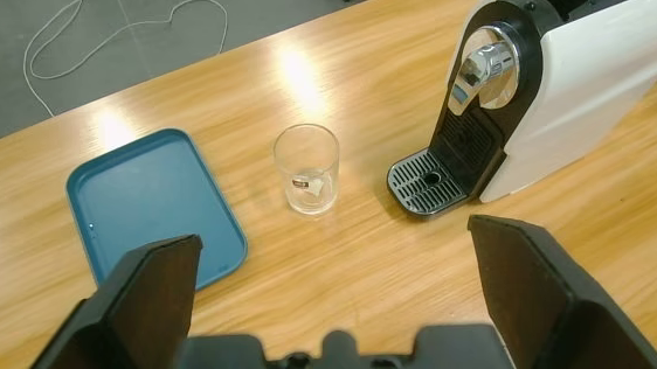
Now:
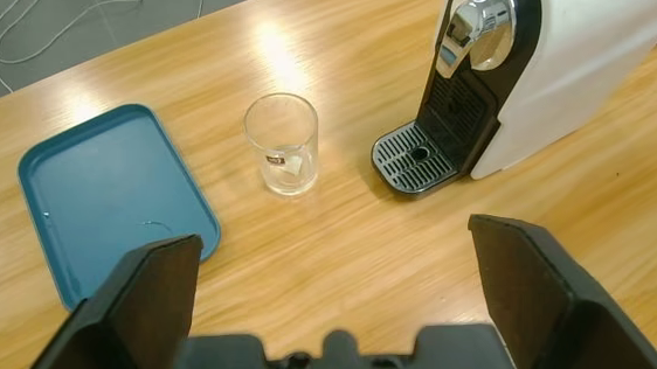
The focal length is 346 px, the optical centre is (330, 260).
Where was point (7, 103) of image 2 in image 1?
[54, 124]
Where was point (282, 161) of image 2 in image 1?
[306, 185]
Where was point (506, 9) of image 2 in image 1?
[511, 57]
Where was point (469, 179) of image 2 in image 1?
[478, 202]
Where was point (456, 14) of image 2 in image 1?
[467, 59]
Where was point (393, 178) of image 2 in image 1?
[406, 200]
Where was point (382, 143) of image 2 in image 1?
[397, 167]
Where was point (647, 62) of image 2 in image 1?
[652, 93]
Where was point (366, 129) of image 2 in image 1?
[383, 154]
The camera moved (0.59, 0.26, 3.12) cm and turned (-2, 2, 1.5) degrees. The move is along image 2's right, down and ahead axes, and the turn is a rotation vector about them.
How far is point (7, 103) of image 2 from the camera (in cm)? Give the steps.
Match in image 1: (54, 124)
Lens distortion: too large to triangulate
Estimated depth ≈ 44.2 cm
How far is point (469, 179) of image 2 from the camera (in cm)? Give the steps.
Match in image 1: (478, 202)
Lens distortion: small
Without the rotation = (478, 202) rotated by (2, -2, -1.5) degrees = (463, 187)
Shift in y = 187 - 179 = 8 px, too small to triangulate
Estimated depth ≈ 40.9 cm
